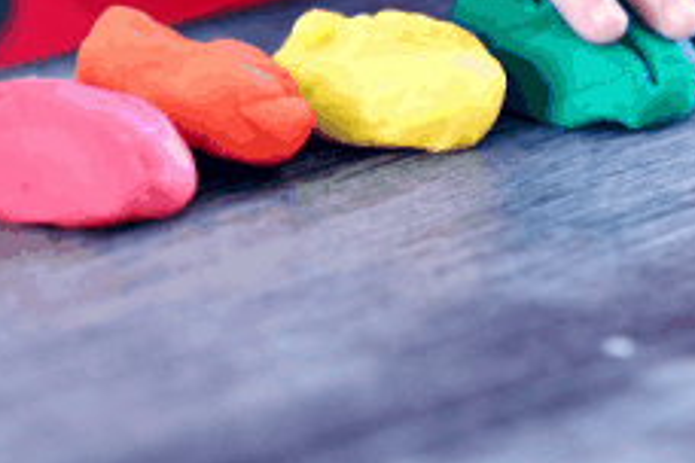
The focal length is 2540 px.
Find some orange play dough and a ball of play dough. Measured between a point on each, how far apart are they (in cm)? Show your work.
Orange play dough: at (199, 86), depth ≈ 59.0 cm
Ball of play dough: at (56, 153), depth ≈ 56.5 cm
Difference in the image plane ≈ 3.3 cm
Depth difference = 59.0 − 56.5 = 2.5 cm
Distance = √(difference in the image plane² + depth difference²) = √(3.3² + 2.5²) = 4.1 cm
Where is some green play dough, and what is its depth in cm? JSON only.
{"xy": [580, 65], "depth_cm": 60.9}
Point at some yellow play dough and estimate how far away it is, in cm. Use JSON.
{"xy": [394, 80], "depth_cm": 59.5}
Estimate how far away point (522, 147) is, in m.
0.60
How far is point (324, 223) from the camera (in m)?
0.56
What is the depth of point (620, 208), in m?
0.57
